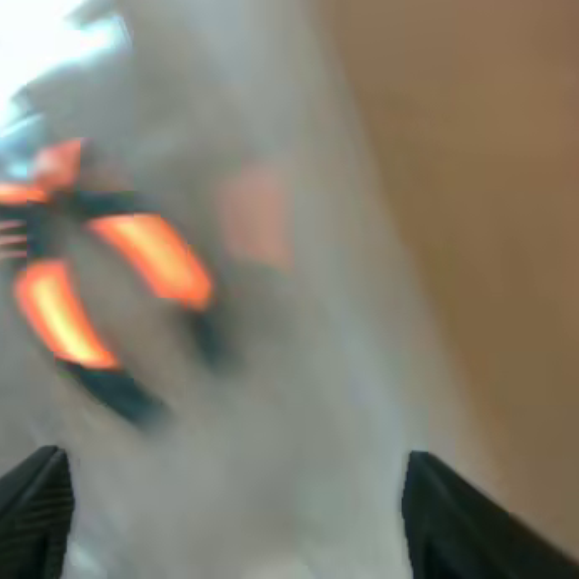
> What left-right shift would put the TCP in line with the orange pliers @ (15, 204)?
7.9 centimetres to the left
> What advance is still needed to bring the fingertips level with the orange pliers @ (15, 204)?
Around 11.3 centimetres
